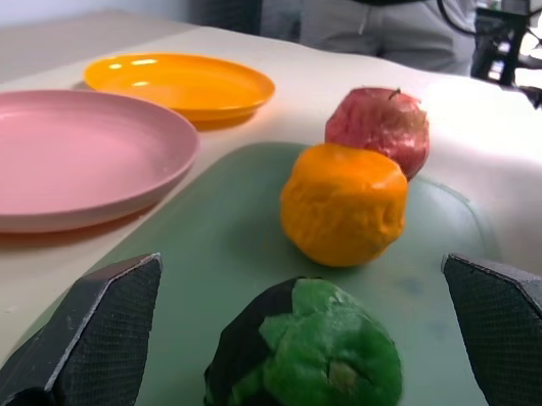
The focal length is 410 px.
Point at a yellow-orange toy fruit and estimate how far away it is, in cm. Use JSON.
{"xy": [344, 195], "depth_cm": 19.3}
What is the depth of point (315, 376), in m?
0.103
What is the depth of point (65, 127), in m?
0.322
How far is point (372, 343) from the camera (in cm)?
11.4
